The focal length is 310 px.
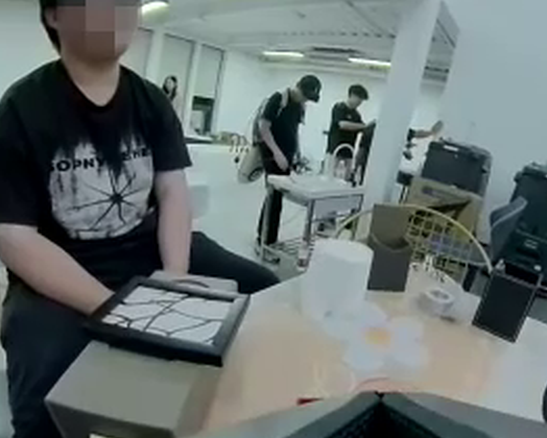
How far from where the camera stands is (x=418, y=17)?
2.238 m

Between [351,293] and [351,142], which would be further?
[351,142]

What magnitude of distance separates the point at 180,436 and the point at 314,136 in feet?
17.319

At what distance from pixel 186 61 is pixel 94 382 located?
5675mm

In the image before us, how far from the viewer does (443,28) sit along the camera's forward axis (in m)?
2.801

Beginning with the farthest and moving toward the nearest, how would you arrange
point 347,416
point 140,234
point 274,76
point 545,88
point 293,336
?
point 274,76 → point 545,88 → point 140,234 → point 293,336 → point 347,416

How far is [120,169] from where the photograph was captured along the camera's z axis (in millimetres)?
691

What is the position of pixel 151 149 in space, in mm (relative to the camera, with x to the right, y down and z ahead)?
(-288, -162, 756)

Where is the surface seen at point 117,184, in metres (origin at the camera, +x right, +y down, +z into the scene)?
(-0.337, -0.075, 0.694)

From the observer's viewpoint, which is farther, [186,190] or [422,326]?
[186,190]

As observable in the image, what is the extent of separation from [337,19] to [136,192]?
4.265 m

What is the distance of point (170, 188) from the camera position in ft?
2.644

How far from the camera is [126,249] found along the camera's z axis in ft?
2.458

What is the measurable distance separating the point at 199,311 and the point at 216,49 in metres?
5.568

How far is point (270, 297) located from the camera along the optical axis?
0.524 m

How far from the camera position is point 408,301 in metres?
0.534

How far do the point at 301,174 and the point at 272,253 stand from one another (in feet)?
2.259

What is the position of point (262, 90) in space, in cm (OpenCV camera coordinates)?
(-25.5, -212.9, 523.2)

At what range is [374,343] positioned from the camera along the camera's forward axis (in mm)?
419

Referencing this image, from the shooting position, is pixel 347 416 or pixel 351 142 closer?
pixel 347 416

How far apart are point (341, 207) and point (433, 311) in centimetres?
188.0

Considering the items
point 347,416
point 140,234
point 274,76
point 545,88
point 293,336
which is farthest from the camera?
point 274,76

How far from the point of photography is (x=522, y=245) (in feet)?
6.341
